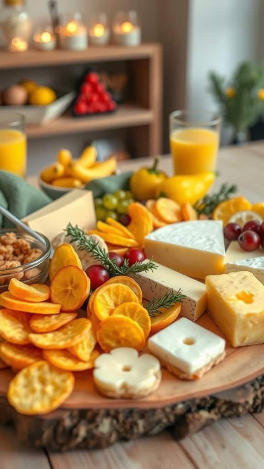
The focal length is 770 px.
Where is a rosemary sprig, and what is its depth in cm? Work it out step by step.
Location: (104, 255)
Endpoints: (64, 230), (151, 271)
Span in pixels = sqrt((151 - 64)^2 + (271 - 230)^2) = 96 px
True span ≈ 10.2 cm
Distance from the camera = focal length * true span / span in pixels = 770 * 10.2 / 96 = 81.8 cm
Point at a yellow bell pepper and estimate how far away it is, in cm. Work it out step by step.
Location: (186, 187)
Endpoints: (155, 194), (213, 181)
Span in pixels = sqrt((213 - 155)^2 + (194 - 181)^2) = 59 px
True span ≈ 7.8 cm
Distance from the camera = focal length * true span / span in pixels = 770 * 7.8 / 59 = 101.8 cm
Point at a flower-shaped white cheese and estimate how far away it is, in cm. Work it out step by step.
Location: (126, 373)
Endpoints: (93, 373), (161, 374)
Span in pixels = sqrt((161 - 93)^2 + (374 - 373)^2) = 68 px
True span ≈ 5.9 cm
Distance from the camera = focal length * true span / span in pixels = 770 * 5.9 / 68 = 66.8 cm
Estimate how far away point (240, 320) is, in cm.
72.8
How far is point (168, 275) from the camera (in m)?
0.812
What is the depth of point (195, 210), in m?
0.989
